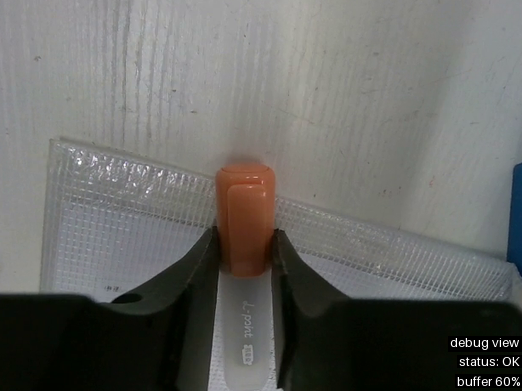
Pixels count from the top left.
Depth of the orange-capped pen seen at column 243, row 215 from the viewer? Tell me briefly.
It's 12.6 cm away.
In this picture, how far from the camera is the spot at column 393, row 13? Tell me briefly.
Roughly 11.9 cm from the viewpoint.
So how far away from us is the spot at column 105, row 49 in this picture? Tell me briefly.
Roughly 11.9 cm from the viewpoint.
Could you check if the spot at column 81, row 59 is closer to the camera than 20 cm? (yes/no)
Yes.
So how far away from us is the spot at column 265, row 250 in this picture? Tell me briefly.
Somewhere near 13.3 cm.
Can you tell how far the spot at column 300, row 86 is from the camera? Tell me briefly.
It's 12.8 cm away.
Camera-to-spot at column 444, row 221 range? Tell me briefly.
Looks like 15.4 cm.
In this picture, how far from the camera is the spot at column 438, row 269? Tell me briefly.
Estimated at 16.2 cm.
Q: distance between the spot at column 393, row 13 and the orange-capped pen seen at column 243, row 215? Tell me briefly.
I'd say 9.2 cm.
